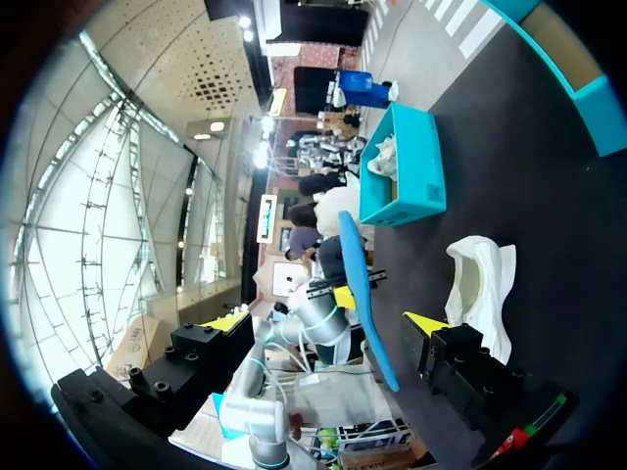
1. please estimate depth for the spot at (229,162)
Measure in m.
The spot at (229,162) has a depth from the camera of 6.223 meters.
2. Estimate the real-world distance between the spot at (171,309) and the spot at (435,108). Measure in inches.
The distance of the spot at (171,309) from the spot at (435,108) is about 258.5 inches.
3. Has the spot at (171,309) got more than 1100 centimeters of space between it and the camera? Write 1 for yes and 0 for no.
0
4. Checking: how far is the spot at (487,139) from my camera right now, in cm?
The camera sees the spot at (487,139) at a depth of 28.5 centimeters.
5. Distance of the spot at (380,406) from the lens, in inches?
The distance from the camera to the spot at (380,406) is 28.7 inches.
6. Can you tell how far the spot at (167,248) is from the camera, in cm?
The camera is separated from the spot at (167,248) by 450.8 centimeters.
